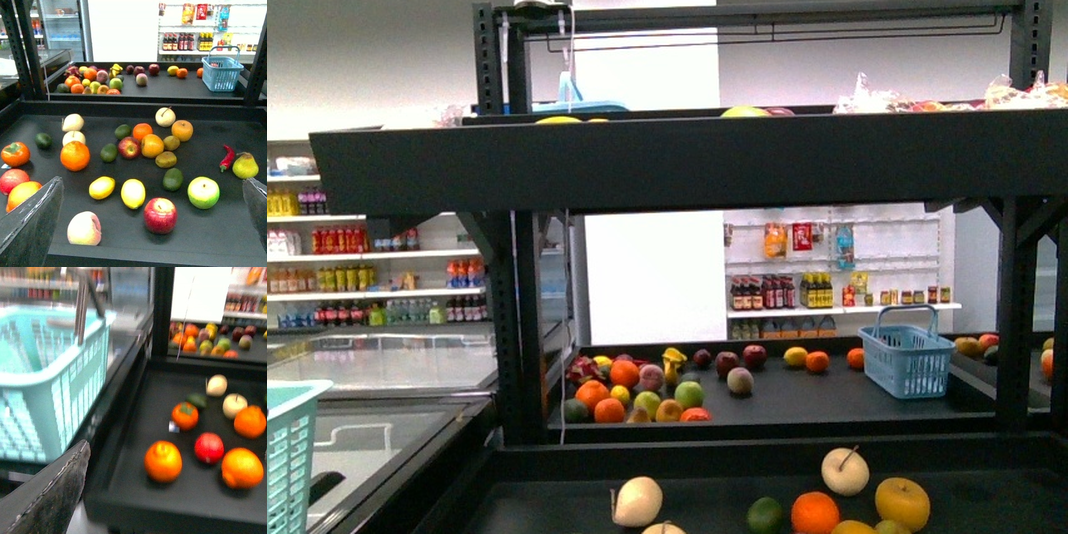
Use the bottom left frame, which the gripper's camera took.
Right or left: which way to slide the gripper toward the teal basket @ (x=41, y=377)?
Left
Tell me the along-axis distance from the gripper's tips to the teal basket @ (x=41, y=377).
Approximately 0.17m
